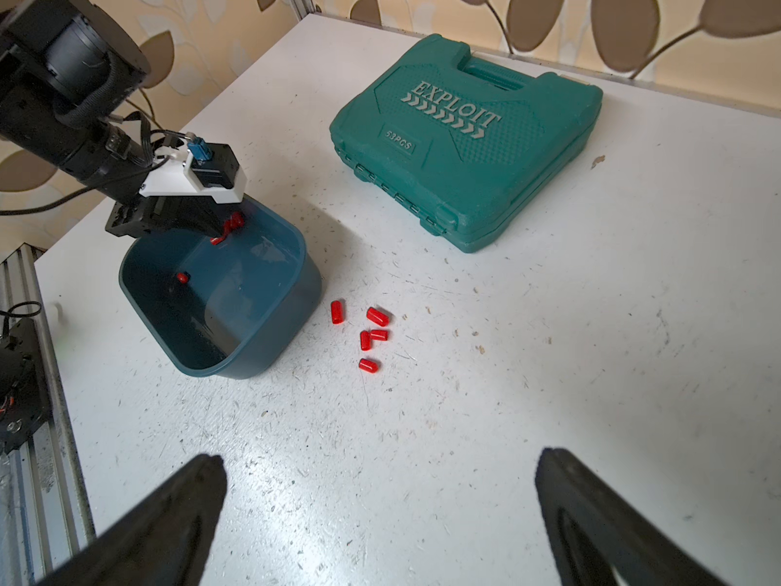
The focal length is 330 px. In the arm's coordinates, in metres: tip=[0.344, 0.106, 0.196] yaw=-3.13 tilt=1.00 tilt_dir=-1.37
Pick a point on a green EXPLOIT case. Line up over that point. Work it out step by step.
Green EXPLOIT case: pixel (459, 133)
Where the gripper would land: (442, 480)
Error right in the picture ≈ 0.049 m
Error up in the picture ≈ 0.288 m
Picture right, in the arm's axes = (cos(yaw), sin(yaw)) = (cos(-3.13), sin(-3.13)) = (-1.000, -0.012)
Picture up, in the arm's axes = (-sin(yaw), cos(yaw)) = (0.012, -1.000)
Move = error right · picture right + error up · picture up = 0.049 · (-1.000, -0.012) + 0.288 · (0.012, -1.000) = (-0.046, -0.289) m
Goal = tip + move = (0.344, 0.106) + (-0.046, -0.289) = (0.298, -0.183) m
Length of the move = √((-0.046)² + (-0.289)²) = 0.293 m
Lined up to begin with (within 0.02 m)? 0.293 ≥ 0.02, so no
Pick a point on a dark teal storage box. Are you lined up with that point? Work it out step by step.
Dark teal storage box: pixel (224, 322)
Where the gripper would land: (442, 480)
Error right in the picture ≈ -0.242 m
Error up in the picture ≈ 0.152 m
Picture right, in the arm's axes = (cos(yaw), sin(yaw)) = (cos(-3.13), sin(-3.13)) = (-1.000, -0.012)
Picture up, in the arm's axes = (-sin(yaw), cos(yaw)) = (0.012, -1.000)
Move = error right · picture right + error up · picture up = -0.242 · (-1.000, -0.012) + 0.152 · (0.012, -1.000) = (0.244, -0.149) m
Goal = tip + move = (0.344, 0.106) + (0.244, -0.149) = (0.588, -0.043) m
Length of the move = √(0.244² + (-0.149)²) = 0.286 m
Lined up (within 0.02 m)? 0.286 ≥ 0.02, so no
